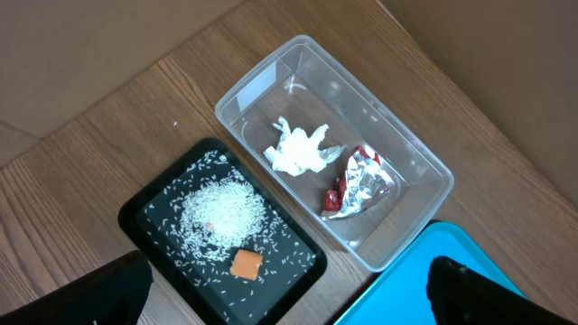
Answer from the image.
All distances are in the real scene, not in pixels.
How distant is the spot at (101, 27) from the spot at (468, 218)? 63.2 centimeters
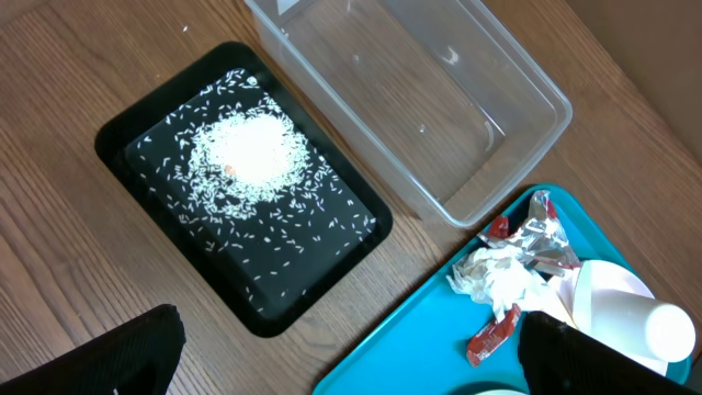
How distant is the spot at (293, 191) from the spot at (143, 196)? 15.9 centimeters
